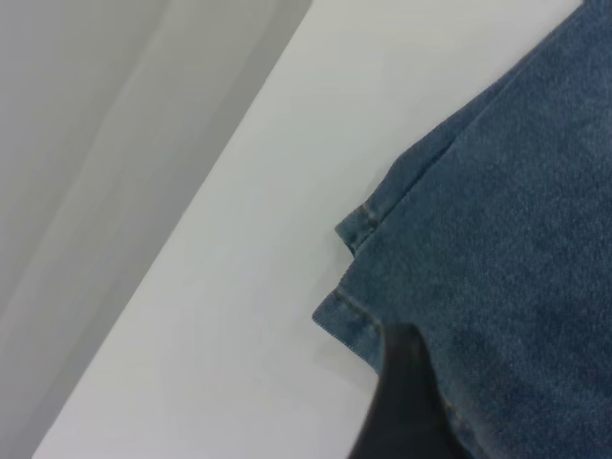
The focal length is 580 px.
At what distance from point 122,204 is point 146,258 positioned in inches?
1.41

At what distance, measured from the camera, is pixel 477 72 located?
246 millimetres

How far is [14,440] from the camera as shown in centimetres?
34.5

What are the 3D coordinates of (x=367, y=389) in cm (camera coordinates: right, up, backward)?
(2.3, -6.4, -24.4)

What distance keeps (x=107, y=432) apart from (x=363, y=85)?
21.5 cm

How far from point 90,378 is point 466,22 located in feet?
0.84

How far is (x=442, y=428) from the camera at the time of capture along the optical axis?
3.42 inches

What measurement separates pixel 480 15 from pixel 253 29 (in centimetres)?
11.7

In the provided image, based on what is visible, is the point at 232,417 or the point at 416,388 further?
the point at 232,417

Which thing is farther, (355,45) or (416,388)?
(355,45)

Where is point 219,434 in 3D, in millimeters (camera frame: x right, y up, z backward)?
(-43, -92, -273)

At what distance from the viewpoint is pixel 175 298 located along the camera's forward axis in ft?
0.98

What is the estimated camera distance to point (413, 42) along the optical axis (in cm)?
26.2

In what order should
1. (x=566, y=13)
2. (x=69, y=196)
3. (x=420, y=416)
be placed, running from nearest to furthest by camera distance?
(x=420, y=416)
(x=566, y=13)
(x=69, y=196)

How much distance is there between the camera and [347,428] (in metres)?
0.24

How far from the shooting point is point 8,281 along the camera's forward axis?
340 mm

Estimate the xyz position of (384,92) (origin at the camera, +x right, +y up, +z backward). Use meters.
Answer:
(0.032, 0.065, -0.264)

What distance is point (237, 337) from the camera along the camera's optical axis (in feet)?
0.91

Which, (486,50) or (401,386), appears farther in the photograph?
(486,50)

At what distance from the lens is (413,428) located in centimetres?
8.6

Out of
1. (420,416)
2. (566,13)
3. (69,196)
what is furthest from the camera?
(69,196)

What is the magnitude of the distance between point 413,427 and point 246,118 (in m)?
0.23

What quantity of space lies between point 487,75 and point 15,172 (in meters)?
0.24
